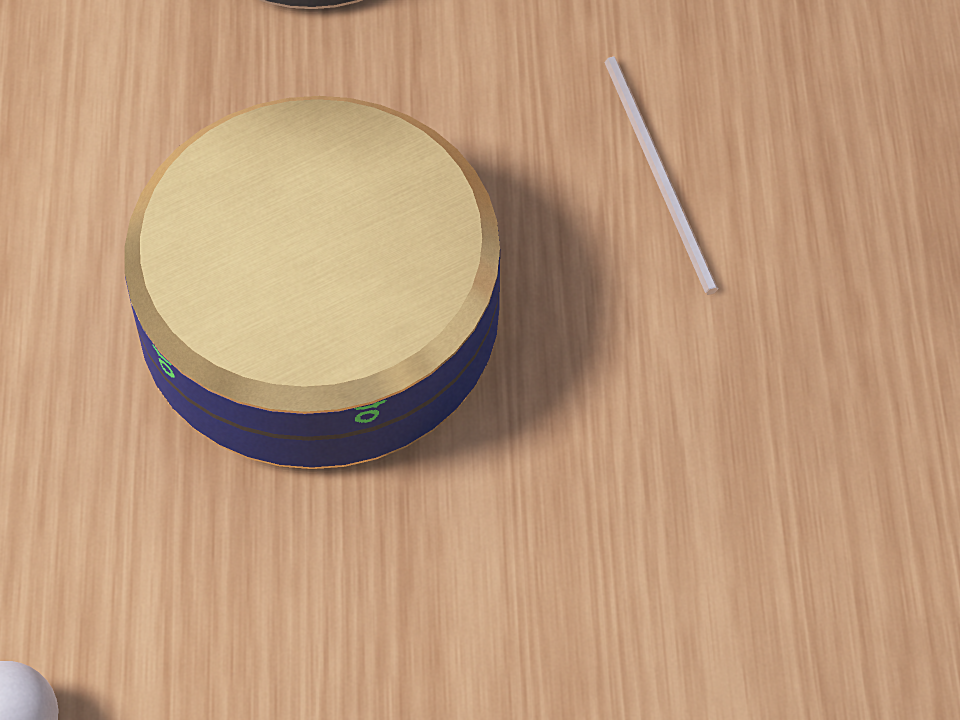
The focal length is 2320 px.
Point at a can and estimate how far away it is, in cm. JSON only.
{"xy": [315, 281], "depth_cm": 51.7}
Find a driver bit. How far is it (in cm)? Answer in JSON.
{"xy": [661, 176], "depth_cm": 57.0}
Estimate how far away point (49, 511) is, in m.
0.527
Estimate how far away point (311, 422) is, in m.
0.509
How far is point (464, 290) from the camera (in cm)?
51.5
